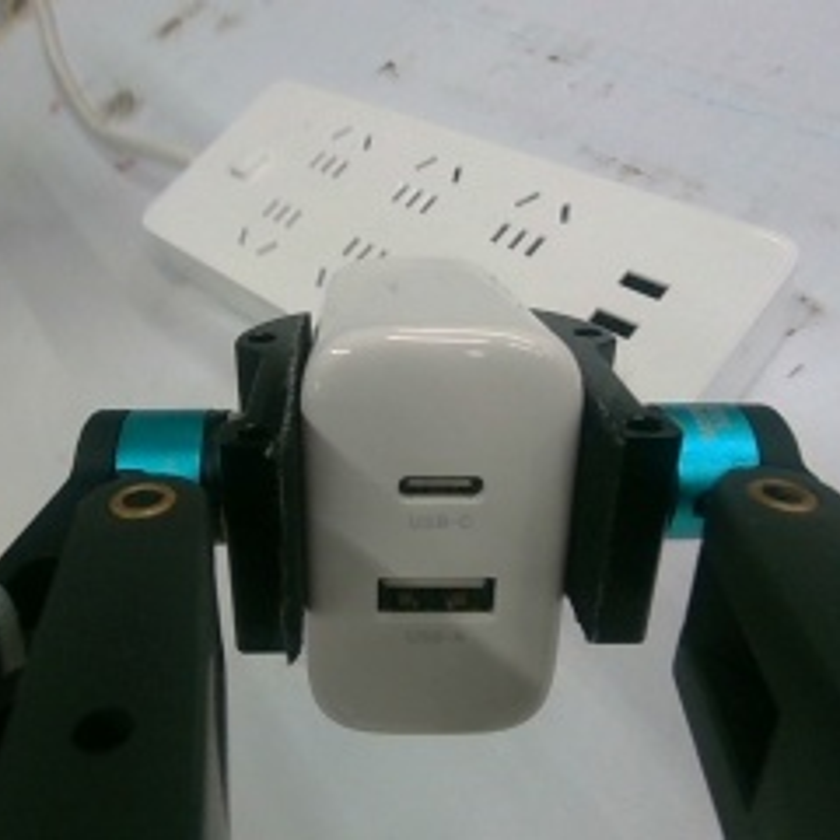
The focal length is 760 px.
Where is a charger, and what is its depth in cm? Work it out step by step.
Pixel: (439, 509)
Edges: (309, 497), (568, 497)
Size in pixels = 568 - 309 = 259 px
Real size ≈ 3.0 cm
Depth = focal length * real size / size in pixels = 760 * 3.0 / 259 = 8.8 cm
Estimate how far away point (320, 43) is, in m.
0.372
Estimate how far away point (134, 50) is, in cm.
44.0
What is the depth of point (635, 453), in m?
0.078
